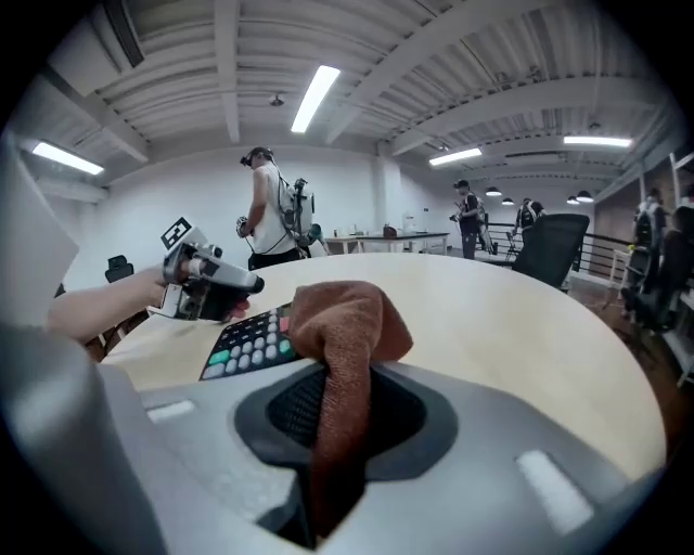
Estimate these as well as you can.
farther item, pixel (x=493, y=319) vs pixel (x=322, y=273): pixel (x=322, y=273)
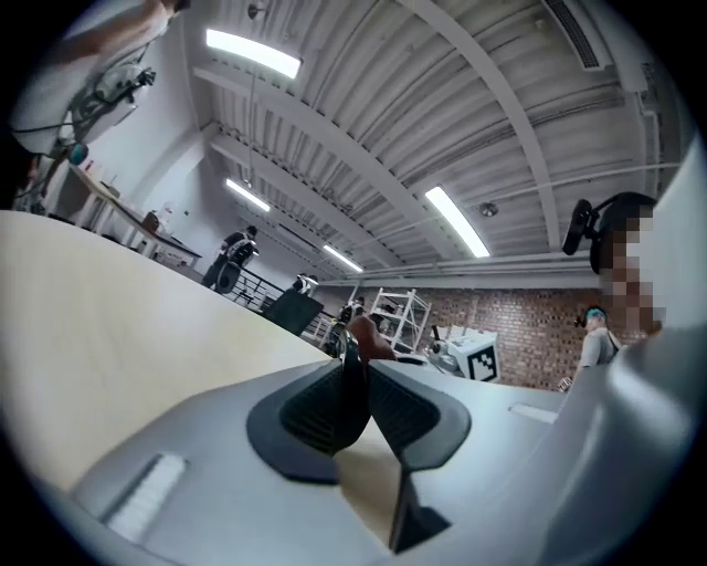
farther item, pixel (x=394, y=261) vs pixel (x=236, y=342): pixel (x=394, y=261)
